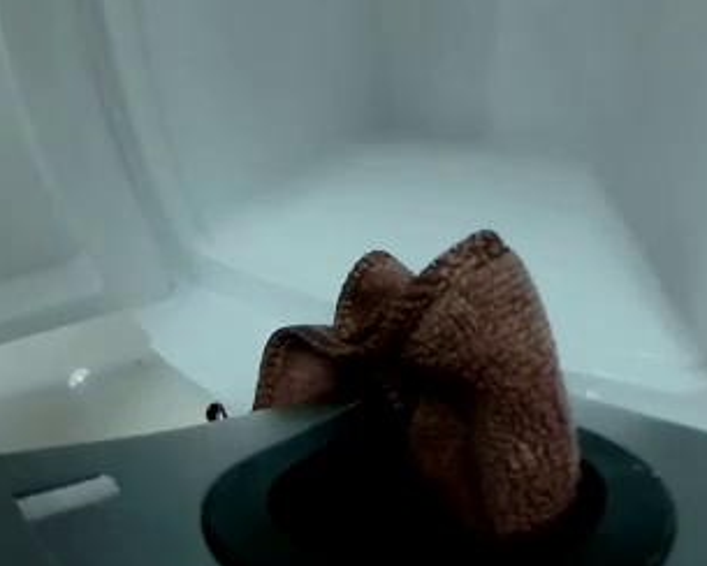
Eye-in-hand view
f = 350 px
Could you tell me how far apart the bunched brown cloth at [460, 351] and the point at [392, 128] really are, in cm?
22.2 cm.
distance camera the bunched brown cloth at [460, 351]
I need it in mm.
70 mm.
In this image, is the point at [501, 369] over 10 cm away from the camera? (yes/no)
No.
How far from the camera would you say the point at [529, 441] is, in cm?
6.4 cm.
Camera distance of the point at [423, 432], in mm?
81 mm.
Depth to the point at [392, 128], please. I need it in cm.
24.9 cm.
